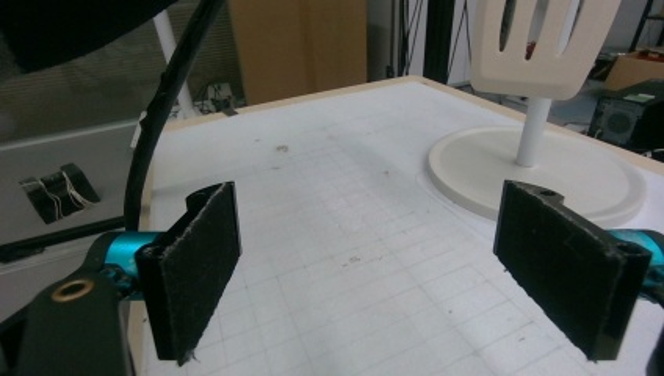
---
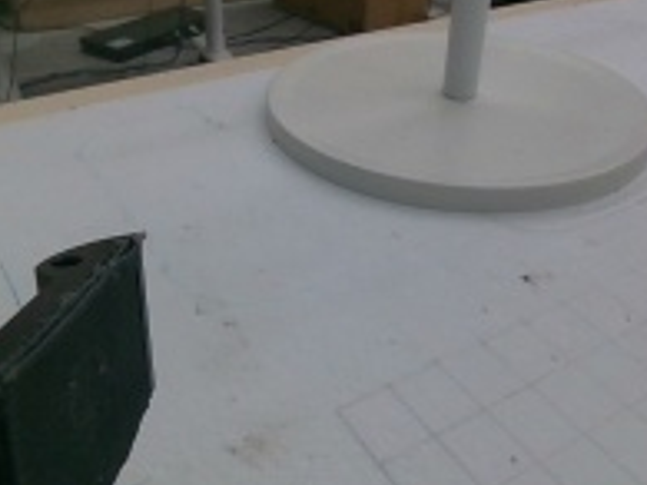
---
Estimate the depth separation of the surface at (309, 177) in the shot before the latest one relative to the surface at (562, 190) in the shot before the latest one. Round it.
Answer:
3 in
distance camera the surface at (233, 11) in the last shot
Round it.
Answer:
102 in
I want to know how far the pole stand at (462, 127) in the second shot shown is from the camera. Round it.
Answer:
14 in
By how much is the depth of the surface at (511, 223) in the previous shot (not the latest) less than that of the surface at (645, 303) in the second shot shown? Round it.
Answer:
7 in
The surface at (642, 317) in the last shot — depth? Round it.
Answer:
10 in
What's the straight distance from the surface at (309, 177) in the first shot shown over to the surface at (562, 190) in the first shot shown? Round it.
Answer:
10 in
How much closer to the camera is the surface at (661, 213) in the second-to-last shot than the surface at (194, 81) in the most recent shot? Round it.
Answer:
5 in
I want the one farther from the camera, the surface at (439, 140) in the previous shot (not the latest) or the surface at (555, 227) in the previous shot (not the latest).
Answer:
The surface at (439, 140) in the previous shot (not the latest)
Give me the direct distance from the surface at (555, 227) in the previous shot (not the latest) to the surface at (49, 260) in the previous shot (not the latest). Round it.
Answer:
67 in
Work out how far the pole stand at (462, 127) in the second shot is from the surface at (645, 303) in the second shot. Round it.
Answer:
5 in
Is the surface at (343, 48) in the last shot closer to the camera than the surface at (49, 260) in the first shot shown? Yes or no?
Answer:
Yes
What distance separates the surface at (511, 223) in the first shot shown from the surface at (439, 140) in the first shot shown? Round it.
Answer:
14 in
